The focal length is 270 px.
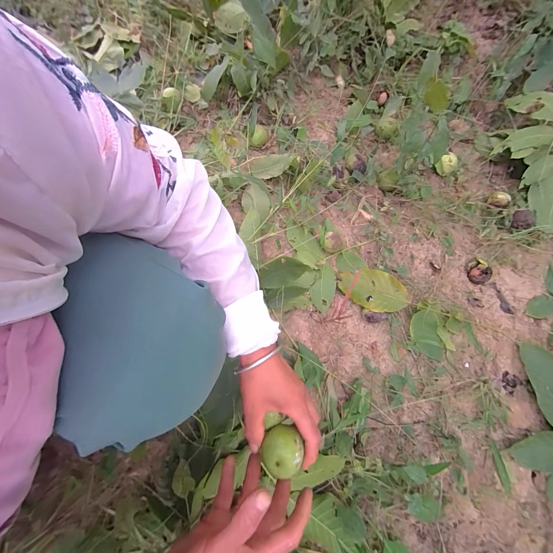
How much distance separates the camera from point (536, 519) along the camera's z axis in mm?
452

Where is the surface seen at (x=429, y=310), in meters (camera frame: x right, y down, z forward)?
(0.293, 0.065, 0.510)

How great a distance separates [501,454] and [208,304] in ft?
1.932

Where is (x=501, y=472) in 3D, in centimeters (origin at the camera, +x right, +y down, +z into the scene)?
(38.3, 33.4, 45.3)

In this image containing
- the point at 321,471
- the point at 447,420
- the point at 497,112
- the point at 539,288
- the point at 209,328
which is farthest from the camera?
the point at 497,112

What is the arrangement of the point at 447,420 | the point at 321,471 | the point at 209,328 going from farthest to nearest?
the point at 447,420 → the point at 321,471 → the point at 209,328

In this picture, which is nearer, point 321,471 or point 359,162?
point 321,471

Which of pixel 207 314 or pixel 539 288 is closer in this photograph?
pixel 207 314

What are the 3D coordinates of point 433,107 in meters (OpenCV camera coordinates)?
(0.258, -0.276, 0.435)

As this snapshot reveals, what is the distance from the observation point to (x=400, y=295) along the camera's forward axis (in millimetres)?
518

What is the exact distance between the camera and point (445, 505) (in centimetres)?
42.0

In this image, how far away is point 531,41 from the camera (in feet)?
1.855

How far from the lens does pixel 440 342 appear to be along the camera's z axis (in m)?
0.510

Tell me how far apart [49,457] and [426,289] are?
745 millimetres

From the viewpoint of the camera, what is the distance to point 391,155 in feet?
2.126

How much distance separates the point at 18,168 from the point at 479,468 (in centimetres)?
68.5

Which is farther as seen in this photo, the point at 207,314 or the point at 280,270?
the point at 280,270

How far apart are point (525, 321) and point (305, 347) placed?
0.445 meters

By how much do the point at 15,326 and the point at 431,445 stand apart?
575 mm

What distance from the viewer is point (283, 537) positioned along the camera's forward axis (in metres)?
0.231

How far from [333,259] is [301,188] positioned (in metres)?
0.164

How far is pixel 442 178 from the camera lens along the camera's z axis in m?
0.637

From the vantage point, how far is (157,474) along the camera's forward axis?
0.457 meters
